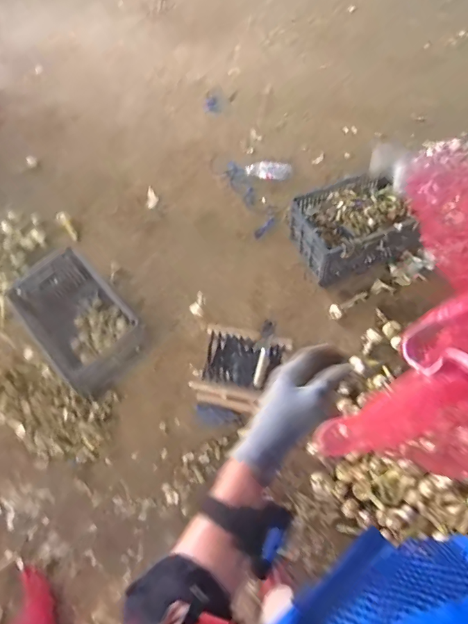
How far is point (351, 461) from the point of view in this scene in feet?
4.006

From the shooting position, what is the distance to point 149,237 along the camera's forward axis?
178.1 cm

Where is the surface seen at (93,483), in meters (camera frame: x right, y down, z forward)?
(-0.456, 0.558, 1.279)

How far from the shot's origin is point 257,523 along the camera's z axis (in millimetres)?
1207

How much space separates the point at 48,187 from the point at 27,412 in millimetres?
1131

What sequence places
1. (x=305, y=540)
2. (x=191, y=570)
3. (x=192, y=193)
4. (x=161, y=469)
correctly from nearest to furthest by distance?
(x=191, y=570) < (x=305, y=540) < (x=161, y=469) < (x=192, y=193)

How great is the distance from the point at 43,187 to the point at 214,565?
2017mm

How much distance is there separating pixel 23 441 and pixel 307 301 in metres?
1.150

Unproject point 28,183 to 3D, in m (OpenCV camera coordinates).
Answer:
(-1.001, -0.626, 1.915)

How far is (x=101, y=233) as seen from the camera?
1.791m

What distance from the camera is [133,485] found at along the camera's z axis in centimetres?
128.0

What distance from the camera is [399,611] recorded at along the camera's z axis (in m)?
0.290

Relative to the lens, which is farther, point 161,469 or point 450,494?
point 161,469

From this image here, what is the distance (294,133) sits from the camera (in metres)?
1.970

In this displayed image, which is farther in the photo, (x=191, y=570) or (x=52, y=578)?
(x=52, y=578)

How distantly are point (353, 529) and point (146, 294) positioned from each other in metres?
1.163

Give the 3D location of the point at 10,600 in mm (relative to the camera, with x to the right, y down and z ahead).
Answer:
(-640, 825, 1127)

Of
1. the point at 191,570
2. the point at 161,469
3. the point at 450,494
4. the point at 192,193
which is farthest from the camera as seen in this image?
the point at 192,193

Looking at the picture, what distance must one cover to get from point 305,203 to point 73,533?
1.410 metres

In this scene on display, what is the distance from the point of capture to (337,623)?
1.012 feet

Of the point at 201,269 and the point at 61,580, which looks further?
the point at 201,269

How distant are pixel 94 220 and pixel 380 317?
51.79 inches

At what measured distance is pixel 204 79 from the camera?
2.127 m
